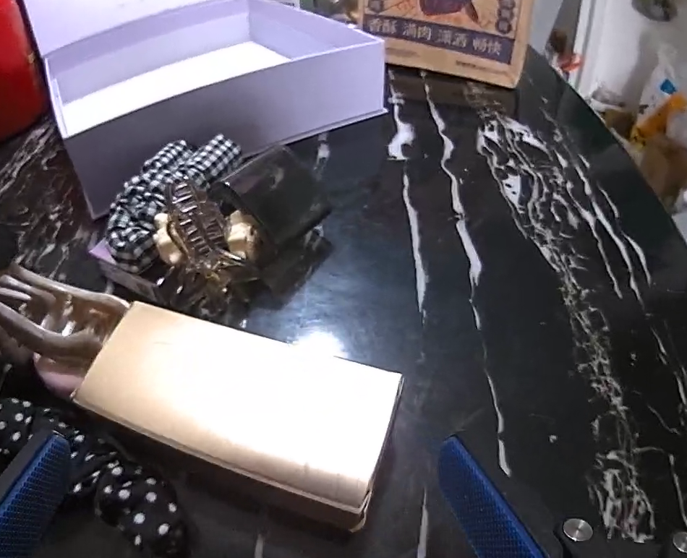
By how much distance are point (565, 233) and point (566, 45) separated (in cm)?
199.4

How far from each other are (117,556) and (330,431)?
0.09 m

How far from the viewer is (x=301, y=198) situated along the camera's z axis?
7.94 inches

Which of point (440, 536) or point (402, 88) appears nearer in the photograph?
point (440, 536)

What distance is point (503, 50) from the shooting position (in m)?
0.34

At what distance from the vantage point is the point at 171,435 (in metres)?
0.12

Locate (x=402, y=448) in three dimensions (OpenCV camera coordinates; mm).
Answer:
(24, 62, 156)

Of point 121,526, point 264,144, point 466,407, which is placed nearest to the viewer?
point 121,526

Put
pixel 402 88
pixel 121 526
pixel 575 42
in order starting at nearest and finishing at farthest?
pixel 121 526
pixel 402 88
pixel 575 42

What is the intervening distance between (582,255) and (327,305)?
5.93 inches

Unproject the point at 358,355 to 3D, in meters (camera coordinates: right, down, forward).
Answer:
(0.006, 0.032, 0.182)

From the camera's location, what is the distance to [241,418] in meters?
0.12

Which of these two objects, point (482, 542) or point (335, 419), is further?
point (335, 419)

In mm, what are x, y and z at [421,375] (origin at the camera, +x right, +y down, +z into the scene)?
(32, 39, 177)

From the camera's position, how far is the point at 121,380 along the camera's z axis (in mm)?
128

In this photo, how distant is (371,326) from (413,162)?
5.22 inches

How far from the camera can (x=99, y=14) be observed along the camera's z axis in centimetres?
33.0

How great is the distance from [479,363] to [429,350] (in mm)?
23

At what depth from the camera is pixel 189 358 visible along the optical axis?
0.13 m

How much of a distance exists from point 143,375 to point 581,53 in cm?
217.3

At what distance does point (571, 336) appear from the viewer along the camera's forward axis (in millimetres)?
192

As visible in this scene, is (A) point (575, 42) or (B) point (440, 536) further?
(A) point (575, 42)

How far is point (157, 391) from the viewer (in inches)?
4.98
